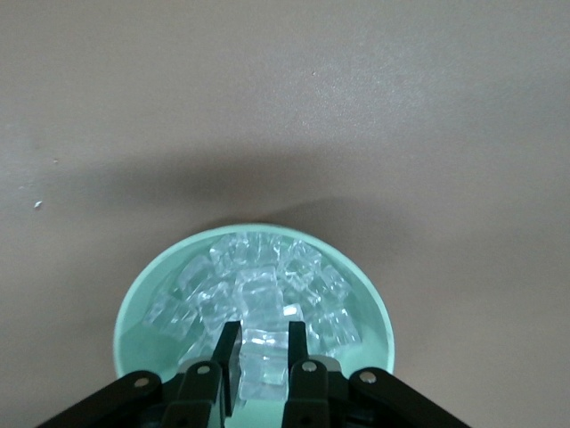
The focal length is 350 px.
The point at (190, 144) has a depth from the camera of 194 mm.
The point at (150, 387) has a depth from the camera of 106 mm.
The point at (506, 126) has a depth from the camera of 190 mm.
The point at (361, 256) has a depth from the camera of 208 mm.
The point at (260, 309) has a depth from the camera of 186 mm.
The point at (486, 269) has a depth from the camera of 209 mm.
